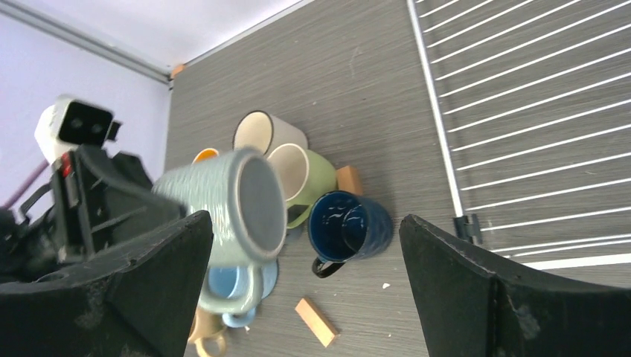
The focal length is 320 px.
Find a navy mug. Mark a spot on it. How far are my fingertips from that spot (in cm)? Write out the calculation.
Where the fingertips would meet: pixel (305, 221), depth ≈ 14.9 cm
Navy mug: pixel (349, 219), depth ≈ 46.5 cm
Ahead = object depth − fingertip depth = 46.5 − 14.9 = 31.6 cm
Right of the fingertips ≈ 5.7 cm
Down from the fingertips ≈ 3.6 cm
Straight-line distance = √(ahead² + right² + down²) = √(31.6² + 5.7² + 3.6²) = 32.3 cm
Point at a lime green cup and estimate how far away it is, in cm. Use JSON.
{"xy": [305, 170], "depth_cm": 45.2}
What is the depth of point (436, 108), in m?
0.37
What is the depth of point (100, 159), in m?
0.27
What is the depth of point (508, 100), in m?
0.39
